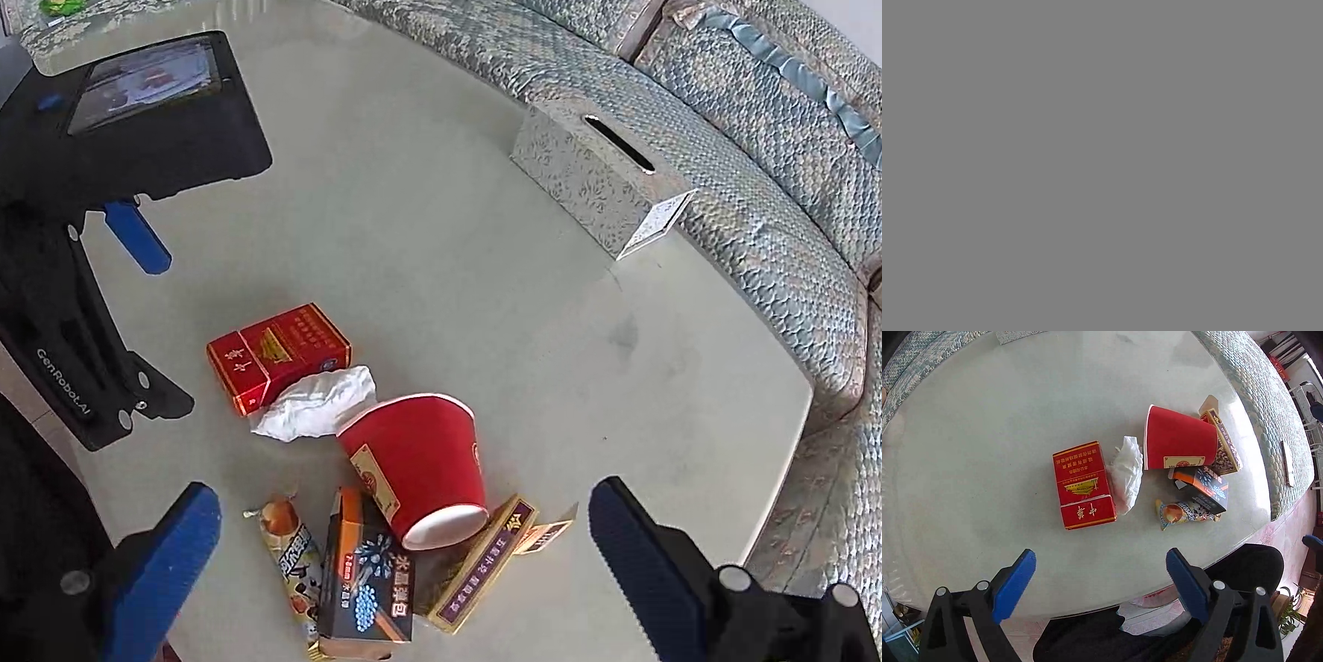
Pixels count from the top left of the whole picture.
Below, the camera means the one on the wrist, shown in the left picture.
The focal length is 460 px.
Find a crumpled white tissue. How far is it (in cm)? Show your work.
Position in the image: (318, 413)
Opposite edges: (308, 376), (318, 438)
Span in the image = √((318 - 308)² + (438 - 376)²) = 63 px
Real span ≈ 4.0 cm
Depth = focal length · real span / span in the image = 460 · 4.0 / 63 = 29.2 cm
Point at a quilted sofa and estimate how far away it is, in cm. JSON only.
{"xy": [743, 102], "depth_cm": 81.8}
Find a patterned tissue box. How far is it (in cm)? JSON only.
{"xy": [601, 177], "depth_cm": 41.4}
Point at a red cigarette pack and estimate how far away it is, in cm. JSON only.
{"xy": [278, 356], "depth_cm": 29.7}
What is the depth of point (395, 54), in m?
0.626
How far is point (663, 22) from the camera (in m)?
0.874
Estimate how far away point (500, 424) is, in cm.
33.6
